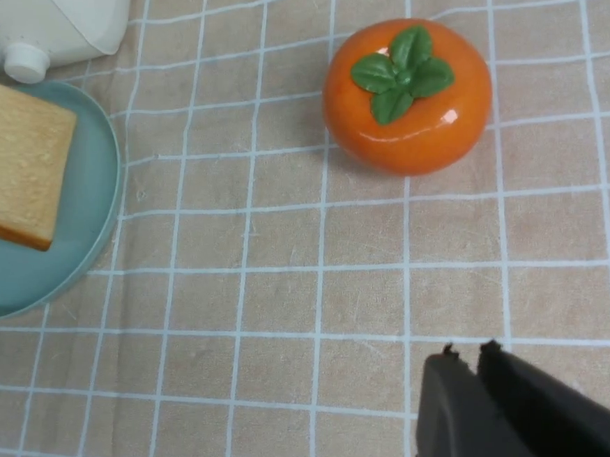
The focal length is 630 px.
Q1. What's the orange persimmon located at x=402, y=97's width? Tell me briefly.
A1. 3.3 inches

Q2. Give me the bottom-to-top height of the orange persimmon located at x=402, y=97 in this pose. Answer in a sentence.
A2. Its top is 2.3 inches up.

